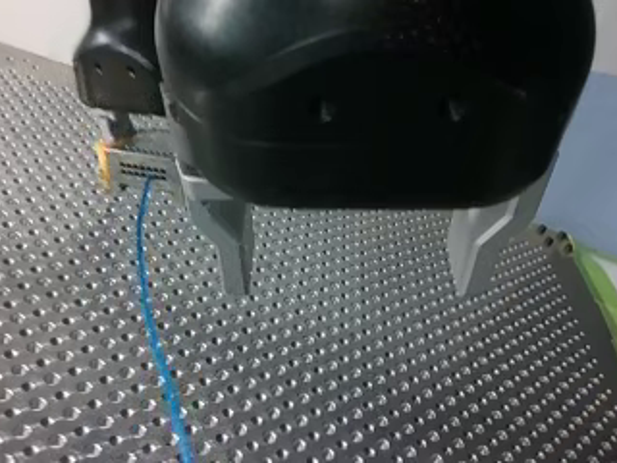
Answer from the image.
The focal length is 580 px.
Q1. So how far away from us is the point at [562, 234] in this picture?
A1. 78.8 centimetres.

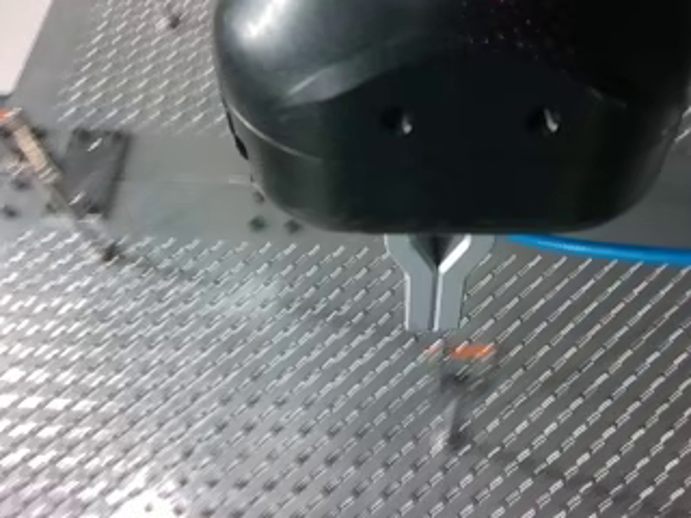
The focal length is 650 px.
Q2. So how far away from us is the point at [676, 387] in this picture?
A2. 46.2 centimetres.

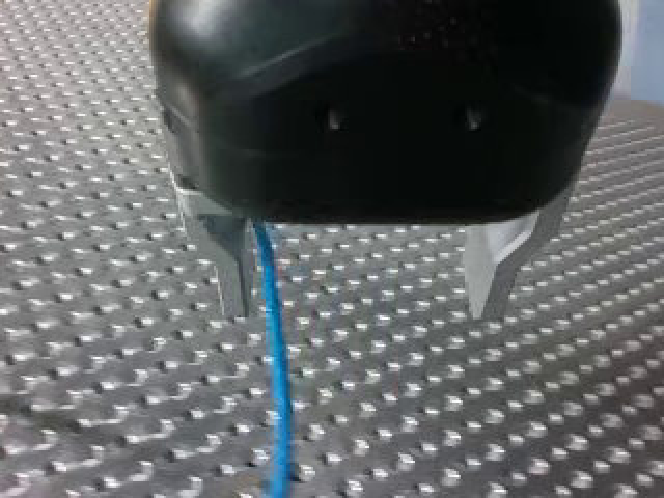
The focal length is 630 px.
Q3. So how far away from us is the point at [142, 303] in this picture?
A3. 30.6 centimetres.

